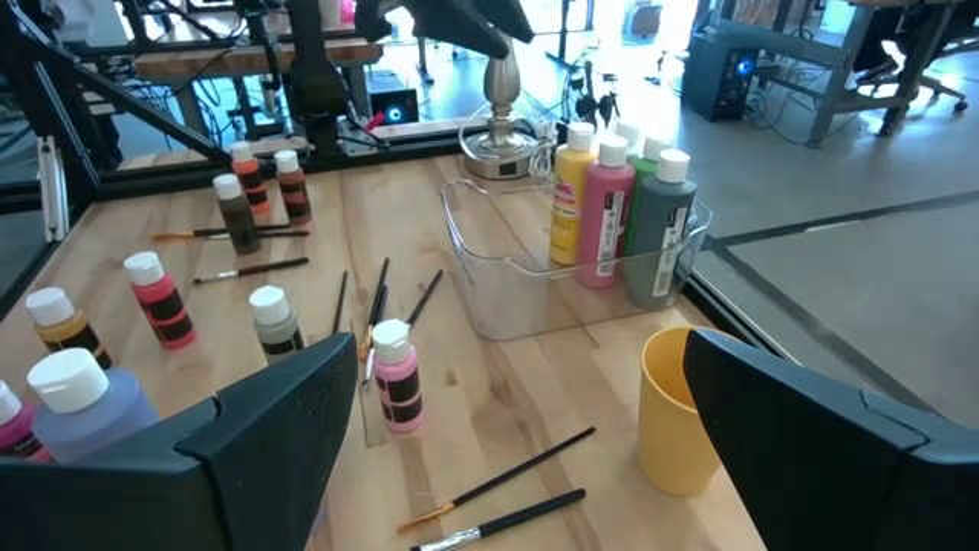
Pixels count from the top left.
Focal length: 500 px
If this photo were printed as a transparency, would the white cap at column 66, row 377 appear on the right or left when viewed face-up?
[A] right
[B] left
B
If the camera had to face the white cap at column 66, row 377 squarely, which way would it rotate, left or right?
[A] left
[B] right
A
